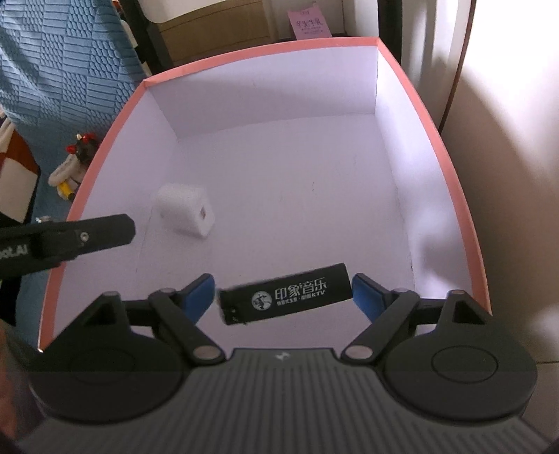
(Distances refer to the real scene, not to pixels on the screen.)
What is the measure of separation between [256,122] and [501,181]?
0.313 meters

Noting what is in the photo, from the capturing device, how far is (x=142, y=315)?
79 millimetres

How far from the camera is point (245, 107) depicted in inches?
11.85

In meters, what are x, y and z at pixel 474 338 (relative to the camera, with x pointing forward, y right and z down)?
(0.052, 0.053, 0.032)

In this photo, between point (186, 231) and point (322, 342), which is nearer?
point (322, 342)

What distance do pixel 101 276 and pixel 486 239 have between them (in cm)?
44.5

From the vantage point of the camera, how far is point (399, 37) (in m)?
0.246

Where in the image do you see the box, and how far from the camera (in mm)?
(419, 169), 185 mm

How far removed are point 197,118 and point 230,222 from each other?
0.163 metres

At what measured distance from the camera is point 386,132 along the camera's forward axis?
0.857ft

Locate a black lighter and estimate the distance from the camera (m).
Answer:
(285, 294), 0.121 m

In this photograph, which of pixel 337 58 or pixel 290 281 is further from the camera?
pixel 337 58

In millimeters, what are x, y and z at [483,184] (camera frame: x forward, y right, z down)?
(255, 253, -50)

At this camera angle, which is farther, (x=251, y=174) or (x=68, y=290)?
(x=251, y=174)

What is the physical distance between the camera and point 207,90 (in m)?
0.279

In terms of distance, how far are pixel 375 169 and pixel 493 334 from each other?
0.743ft

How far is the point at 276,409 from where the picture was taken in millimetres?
41

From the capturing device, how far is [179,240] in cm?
25.7

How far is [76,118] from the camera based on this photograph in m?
0.306
